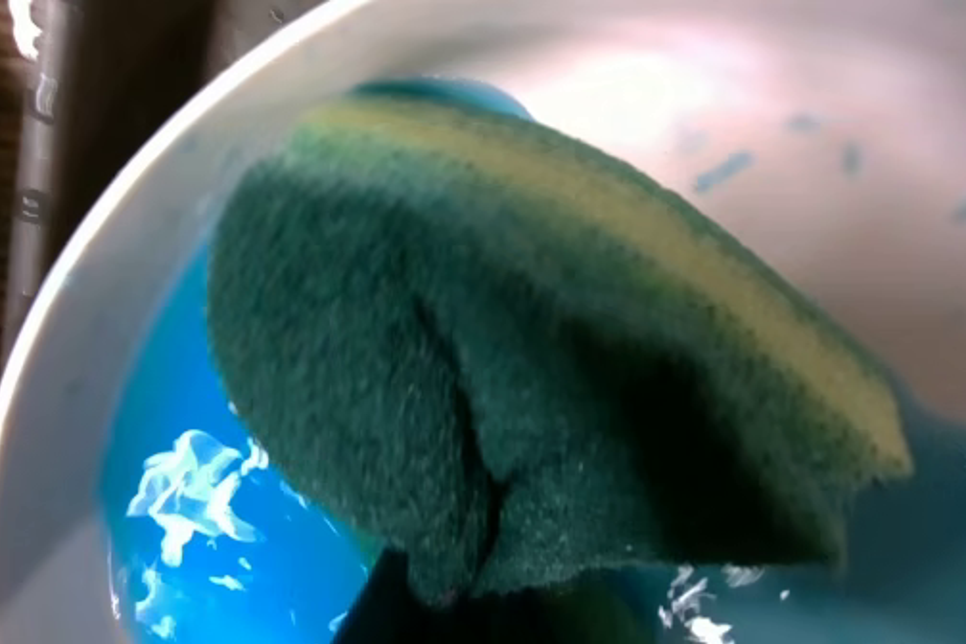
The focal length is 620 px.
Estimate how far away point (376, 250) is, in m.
0.079
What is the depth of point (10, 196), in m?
0.088
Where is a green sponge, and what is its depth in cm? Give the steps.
Location: (535, 376)
Edges: (393, 546), (683, 202)
Apparent size = √((683 - 393)² + (546 - 202)²) = 450 px
Actual size ≈ 6.1 cm
Distance from the camera = focal length × actual size / apparent size = 620 × 6.1 / 450 = 8.4 cm
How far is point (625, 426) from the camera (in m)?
0.079
